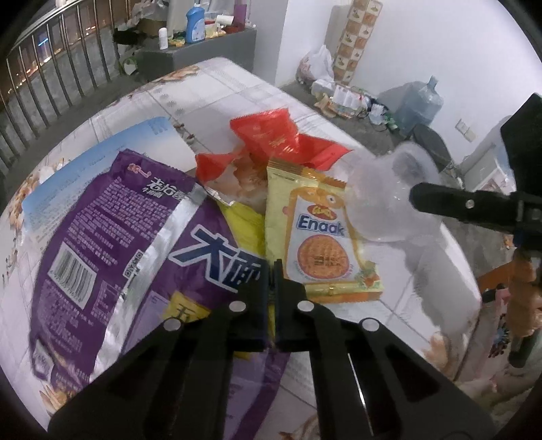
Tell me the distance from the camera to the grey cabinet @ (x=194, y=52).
63.2 cm
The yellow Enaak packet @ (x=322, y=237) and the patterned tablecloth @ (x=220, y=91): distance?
24.4 cm
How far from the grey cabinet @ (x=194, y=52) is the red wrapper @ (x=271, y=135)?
81.8 cm
